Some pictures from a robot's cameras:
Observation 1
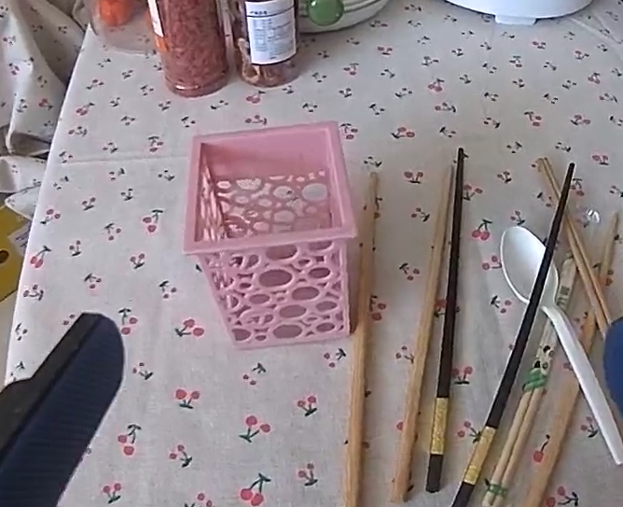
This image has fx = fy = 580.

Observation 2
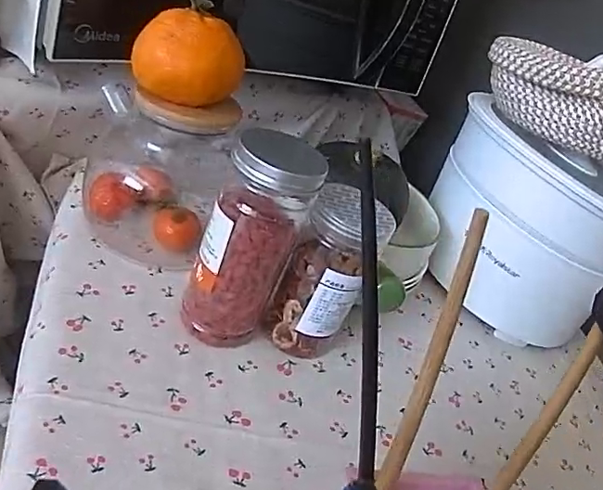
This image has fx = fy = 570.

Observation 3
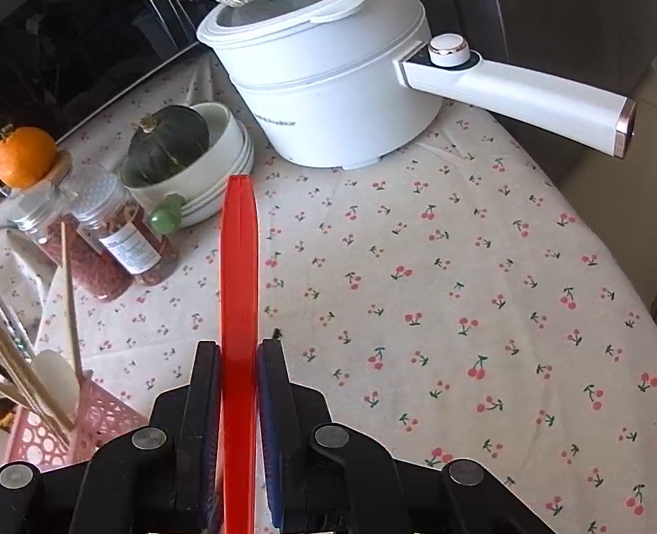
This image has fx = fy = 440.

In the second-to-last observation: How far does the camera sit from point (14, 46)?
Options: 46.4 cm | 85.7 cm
46.4 cm
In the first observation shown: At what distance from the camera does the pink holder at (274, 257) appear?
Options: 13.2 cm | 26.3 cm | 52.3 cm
26.3 cm
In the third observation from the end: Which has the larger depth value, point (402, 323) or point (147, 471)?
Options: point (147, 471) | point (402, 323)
point (402, 323)
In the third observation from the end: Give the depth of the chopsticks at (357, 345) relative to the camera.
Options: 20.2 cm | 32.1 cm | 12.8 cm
32.1 cm
